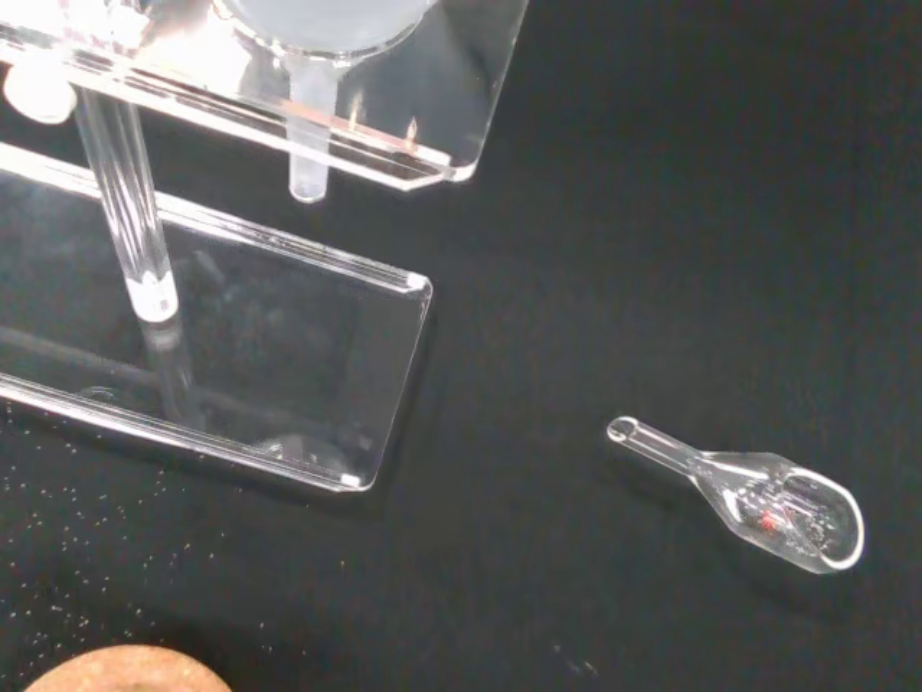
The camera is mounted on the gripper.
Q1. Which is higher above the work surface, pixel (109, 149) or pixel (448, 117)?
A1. Pixel (448, 117).

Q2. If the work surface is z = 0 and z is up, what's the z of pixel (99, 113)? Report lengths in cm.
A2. Approximately 12.0 centimetres.

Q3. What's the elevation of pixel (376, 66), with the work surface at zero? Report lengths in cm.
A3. Approximately 18.7 centimetres.

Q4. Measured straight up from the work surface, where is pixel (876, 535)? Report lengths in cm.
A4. Approximately 0.0 centimetres.

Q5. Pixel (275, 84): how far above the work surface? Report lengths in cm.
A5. Approximately 18.6 centimetres.

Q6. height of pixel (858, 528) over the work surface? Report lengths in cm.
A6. Approximately 1.5 centimetres.

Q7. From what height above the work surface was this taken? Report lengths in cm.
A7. Approximately 32.2 centimetres.

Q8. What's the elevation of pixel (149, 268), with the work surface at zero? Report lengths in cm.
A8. Approximately 4.0 centimetres.

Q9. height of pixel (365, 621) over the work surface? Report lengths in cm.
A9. Approximately 0.0 centimetres.

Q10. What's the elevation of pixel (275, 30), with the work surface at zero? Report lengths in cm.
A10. Approximately 19.2 centimetres.

